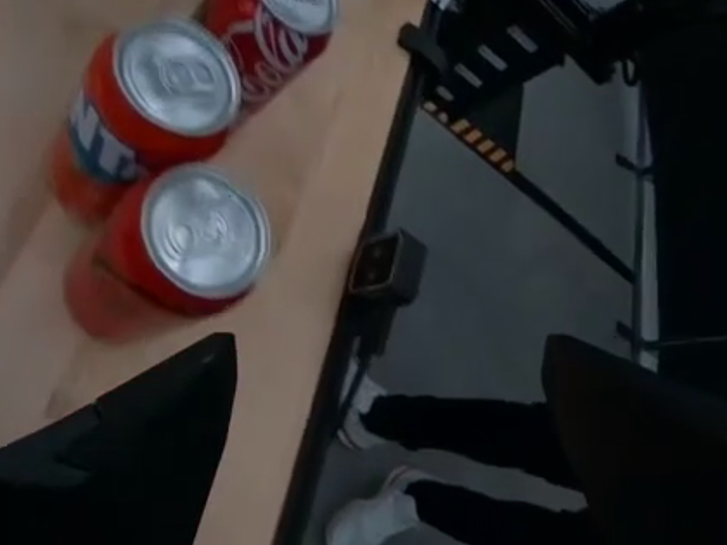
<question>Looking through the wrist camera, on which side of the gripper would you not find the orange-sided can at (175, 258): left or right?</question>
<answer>Right.</answer>
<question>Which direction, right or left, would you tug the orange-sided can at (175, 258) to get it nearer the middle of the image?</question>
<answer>Right.</answer>
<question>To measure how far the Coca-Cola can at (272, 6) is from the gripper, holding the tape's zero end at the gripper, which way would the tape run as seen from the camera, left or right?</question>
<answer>Left.</answer>
